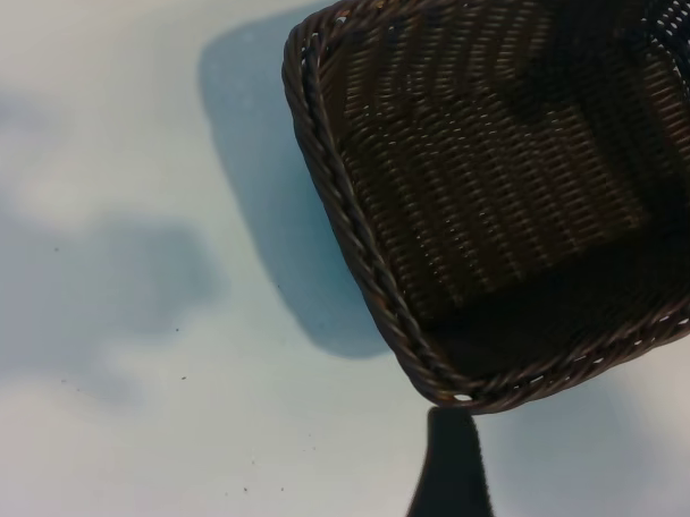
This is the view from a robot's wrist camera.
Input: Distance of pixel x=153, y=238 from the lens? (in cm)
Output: Somewhere near 35.1 cm.
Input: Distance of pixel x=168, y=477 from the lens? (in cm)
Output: Somewhere near 32.5 cm.
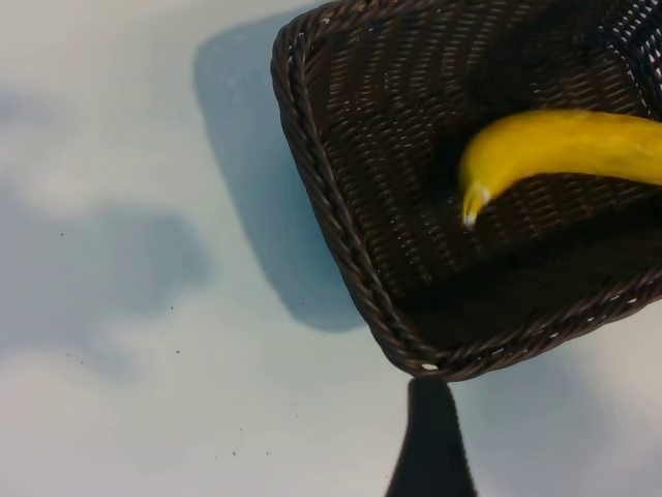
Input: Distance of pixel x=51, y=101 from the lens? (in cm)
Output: Somewhere near 35.3 cm.
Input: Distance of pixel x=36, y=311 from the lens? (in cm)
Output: Somewhere near 32.3 cm.
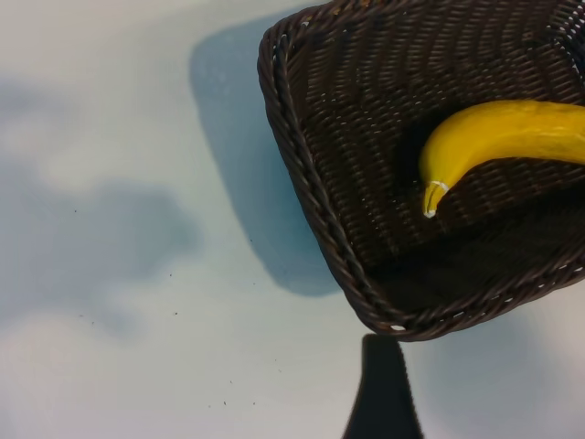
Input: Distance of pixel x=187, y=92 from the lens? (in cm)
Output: Somewhere near 38.0 cm.
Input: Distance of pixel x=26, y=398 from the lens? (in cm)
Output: Somewhere near 30.9 cm.
